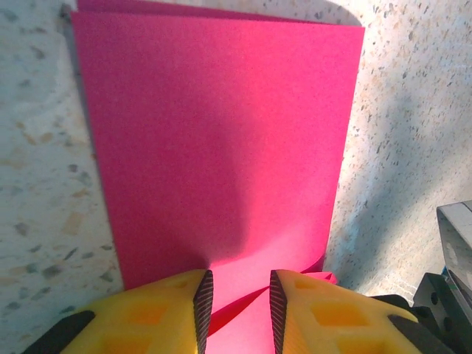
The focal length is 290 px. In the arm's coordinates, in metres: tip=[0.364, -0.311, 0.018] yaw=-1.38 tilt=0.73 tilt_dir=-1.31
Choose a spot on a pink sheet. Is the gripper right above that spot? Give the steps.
Pink sheet: at (220, 114)
Where the gripper would land: (228, 272)
Offset right in the picture: about -0.002 m
Offset up in the picture: about 0.053 m
Picture right, in the arm's axes = (cos(yaw), sin(yaw)) = (cos(-1.38), sin(-1.38)) = (0.190, -0.982)
Picture up, in the arm's axes = (-sin(yaw), cos(yaw)) = (0.982, 0.190)
Move = offset right * picture right + offset up * picture up = -0.002 * (0.190, -0.982) + 0.053 * (0.982, 0.190) = (0.052, 0.012) m
Goal = tip + move = (0.364, -0.311) + (0.052, 0.012) = (0.416, -0.299) m
Length of the move = sqrt(0.052^2 + 0.012^2) = 0.053 m
Lined up (within 0.02 m)? 0.053 >= 0.02, so no
